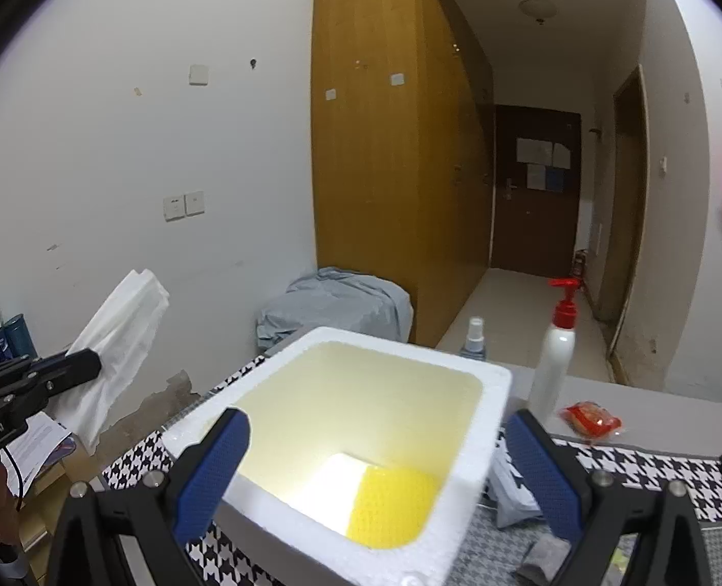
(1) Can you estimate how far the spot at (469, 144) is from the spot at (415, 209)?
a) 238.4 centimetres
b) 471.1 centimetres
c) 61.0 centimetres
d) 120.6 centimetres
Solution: d) 120.6 centimetres
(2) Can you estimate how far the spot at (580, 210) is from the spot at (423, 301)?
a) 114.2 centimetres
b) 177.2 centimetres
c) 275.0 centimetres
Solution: c) 275.0 centimetres
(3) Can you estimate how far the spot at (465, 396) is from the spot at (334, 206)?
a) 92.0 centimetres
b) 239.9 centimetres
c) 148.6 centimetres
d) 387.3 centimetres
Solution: c) 148.6 centimetres
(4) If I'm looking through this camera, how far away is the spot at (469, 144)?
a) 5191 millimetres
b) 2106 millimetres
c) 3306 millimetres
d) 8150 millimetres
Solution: b) 2106 millimetres
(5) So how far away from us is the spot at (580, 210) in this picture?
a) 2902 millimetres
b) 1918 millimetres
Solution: a) 2902 millimetres
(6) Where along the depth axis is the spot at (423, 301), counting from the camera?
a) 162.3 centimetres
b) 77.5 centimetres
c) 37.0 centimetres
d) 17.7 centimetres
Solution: a) 162.3 centimetres
